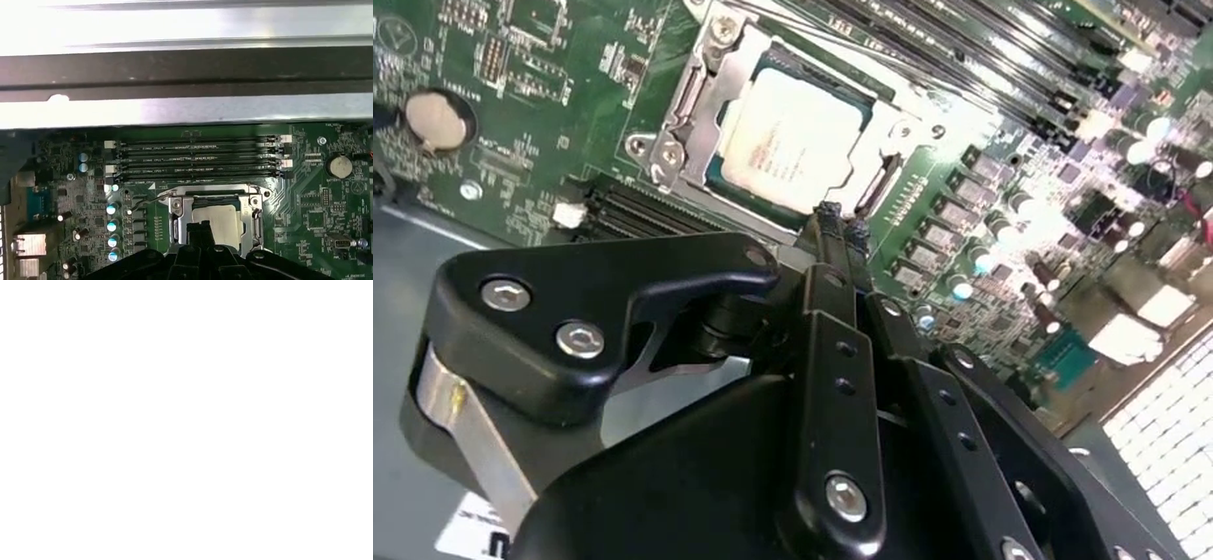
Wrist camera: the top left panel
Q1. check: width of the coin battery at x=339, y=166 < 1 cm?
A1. no

